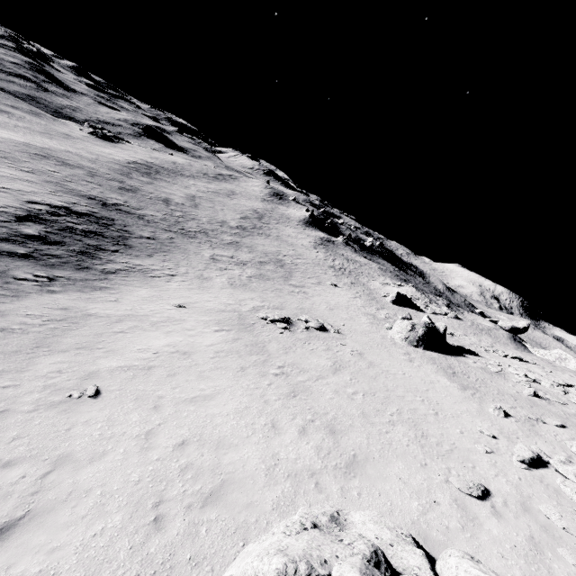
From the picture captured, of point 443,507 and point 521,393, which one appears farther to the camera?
point 521,393

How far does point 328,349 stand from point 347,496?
38.2 ft

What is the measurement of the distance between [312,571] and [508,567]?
6.28m

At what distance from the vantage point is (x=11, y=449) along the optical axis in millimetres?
7578

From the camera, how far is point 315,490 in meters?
8.20

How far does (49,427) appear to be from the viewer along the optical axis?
28.0 ft

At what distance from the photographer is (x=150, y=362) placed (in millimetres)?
13195

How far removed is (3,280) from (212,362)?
12600mm

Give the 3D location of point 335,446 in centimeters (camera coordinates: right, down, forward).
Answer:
(165, 554, 1005)

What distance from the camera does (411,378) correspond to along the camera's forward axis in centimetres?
1752

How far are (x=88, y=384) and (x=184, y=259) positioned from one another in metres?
25.0

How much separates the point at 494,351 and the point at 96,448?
36.8 meters

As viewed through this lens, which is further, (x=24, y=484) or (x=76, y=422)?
(x=76, y=422)

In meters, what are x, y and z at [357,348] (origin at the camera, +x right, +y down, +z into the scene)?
(5.13, 4.47, 21.17)

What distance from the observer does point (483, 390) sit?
17.9 meters

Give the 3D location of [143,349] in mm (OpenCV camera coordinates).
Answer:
(-7088, 3025, 14133)

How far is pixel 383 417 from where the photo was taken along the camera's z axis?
12602 mm

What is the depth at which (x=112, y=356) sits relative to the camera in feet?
42.2

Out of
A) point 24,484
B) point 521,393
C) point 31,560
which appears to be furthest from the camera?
point 521,393

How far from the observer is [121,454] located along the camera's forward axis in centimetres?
812

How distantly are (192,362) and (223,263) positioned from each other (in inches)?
1053

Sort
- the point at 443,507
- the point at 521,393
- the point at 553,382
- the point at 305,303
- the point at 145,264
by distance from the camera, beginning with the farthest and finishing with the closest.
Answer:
the point at 305,303
the point at 145,264
the point at 553,382
the point at 521,393
the point at 443,507

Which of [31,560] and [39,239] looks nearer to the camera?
[31,560]
